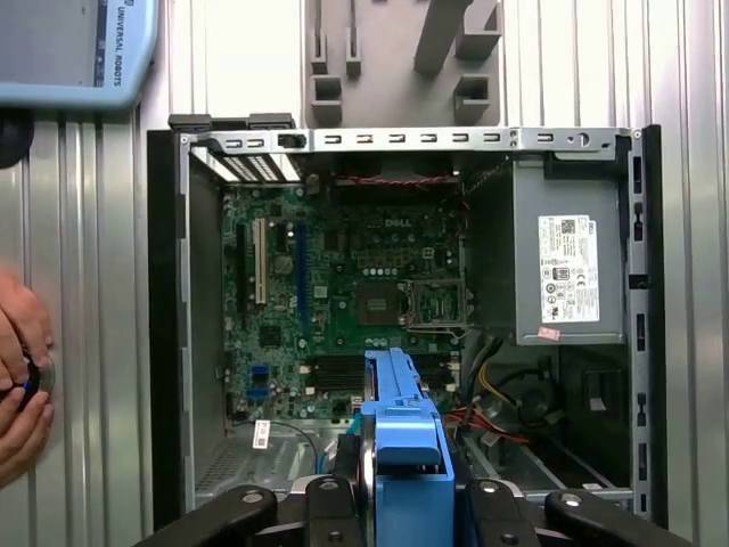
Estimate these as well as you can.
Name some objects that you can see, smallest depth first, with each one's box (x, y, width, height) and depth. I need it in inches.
1. light blue tablet: [0, 0, 158, 109]; 17.7 in
2. green motherboard: [223, 188, 246, 231]; 18.3 in

